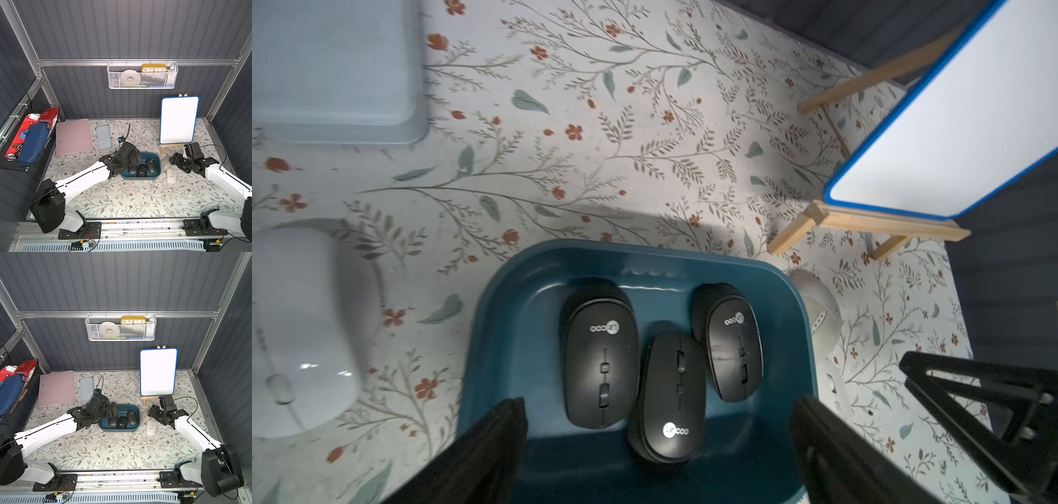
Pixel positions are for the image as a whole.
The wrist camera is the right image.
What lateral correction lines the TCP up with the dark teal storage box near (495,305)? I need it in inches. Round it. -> 4 inches left
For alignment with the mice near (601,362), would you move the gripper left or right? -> left
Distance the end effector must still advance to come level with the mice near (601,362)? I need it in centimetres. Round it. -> 9 centimetres
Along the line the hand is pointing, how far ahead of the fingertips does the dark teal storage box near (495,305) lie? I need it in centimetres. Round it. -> 8 centimetres
